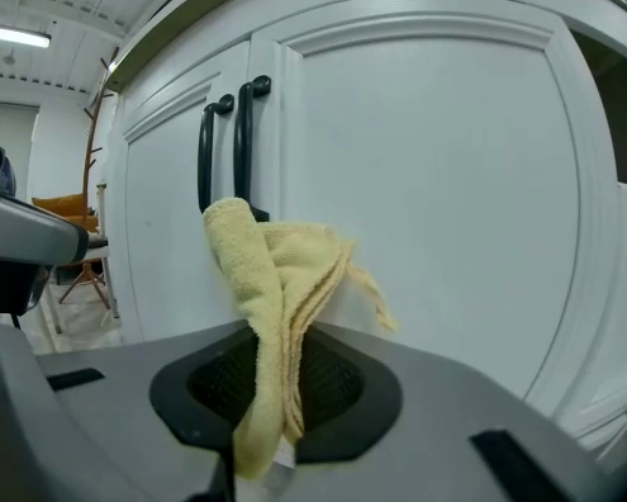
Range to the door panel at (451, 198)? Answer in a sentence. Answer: The door panel at (451, 198) has a depth from the camera of 3.8 in.
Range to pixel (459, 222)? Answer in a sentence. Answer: Pixel (459, 222) has a depth from the camera of 3.8 in.
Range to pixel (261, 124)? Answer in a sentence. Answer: Pixel (261, 124) has a depth from the camera of 4.6 in.
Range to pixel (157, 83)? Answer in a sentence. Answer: Pixel (157, 83) has a depth from the camera of 5.7 in.
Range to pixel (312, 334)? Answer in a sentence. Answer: Pixel (312, 334) has a depth from the camera of 3.6 in.
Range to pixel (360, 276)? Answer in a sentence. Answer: Pixel (360, 276) has a depth from the camera of 4.8 in.
